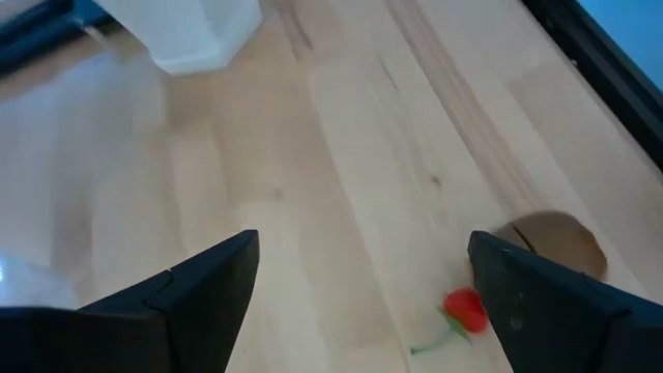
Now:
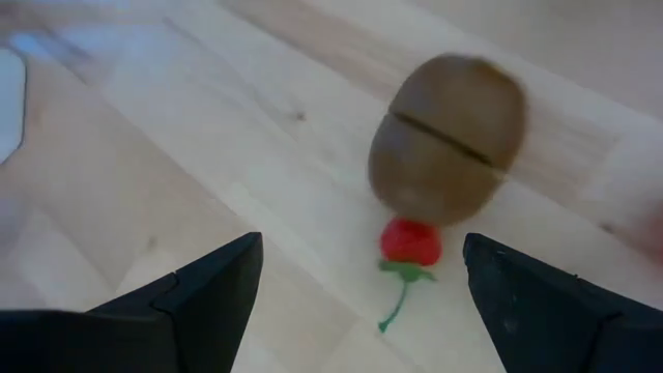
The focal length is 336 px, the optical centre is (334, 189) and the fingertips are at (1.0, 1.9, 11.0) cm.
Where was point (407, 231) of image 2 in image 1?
[471, 301]
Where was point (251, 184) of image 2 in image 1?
[374, 201]
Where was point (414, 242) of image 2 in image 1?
[470, 312]
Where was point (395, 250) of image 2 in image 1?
[453, 307]
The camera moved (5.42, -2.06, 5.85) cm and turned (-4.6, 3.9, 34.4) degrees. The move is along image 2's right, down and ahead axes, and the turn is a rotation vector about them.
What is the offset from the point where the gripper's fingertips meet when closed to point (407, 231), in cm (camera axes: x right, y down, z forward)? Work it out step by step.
Same point in image 1: (471, 301)
Lens distortion: small
Without the rotation = (471, 301) rotated by (4.6, -3.9, -34.4) degrees = (474, 185)
Disparity in x = 474 - 407 = 67 px
Pixels from centre = 474 - 334 = 140 px
Depth = (focal length * move right - pixels from centre * move ahead) / disparity = (336 * 5.42 - 140 * 5.85) / 67 = (1821.12 - 819) / 67 = 1002.12 / 67 = 15.0 cm
Right of the camera = (x - centre x) * depth / focal length = (407 - 334) * 15.0 / 336 = 3.3 cm
Down from the camera = (y - centre y) * depth / focal length = (231 - 189) * 15.0 / 336 = 1.9 cm
Offset = (right, down, depth) - fingertips = (3.3, 1.9, 15.0) - (1.0, 1.9, 11.0) = (2.3, 0.0, 4.0) cm
If I closed now, would that point be between the fingertips? no
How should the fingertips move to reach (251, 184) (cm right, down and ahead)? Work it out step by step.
Same point in image 1: (374, 201)
Lens distortion: small
Without the rotation = (374, 201) rotated by (4.6, -3.9, -34.4) degrees = (344, 158)
Disparity in x = 344 - 251 = 93 px
Pixels from centre = 344 - 334 = 10 px
Depth = (focal length * move right - pixels from centre * move ahead) / disparity = (336 * 5.42 - 10 * 5.85) / 93 = (1821.12 - 58.5) / 93 = 1762.62 / 93 = 19.0 cm
Right of the camera = (x - centre x) * depth / focal length = (251 - 334) * 19.0 / 336 = -4.7 cm
Down from the camera = (y - centre y) * depth / focal length = (184 - 189) * 19.0 / 336 = -0.3 cm
Offset = (right, down, depth) - fingertips = (-4.7, -0.3, 19.0) - (1.0, 1.9, 11.0) = (-5.7, -2.2, 8.0) cm
If I closed now, would that point be between the fingertips? no
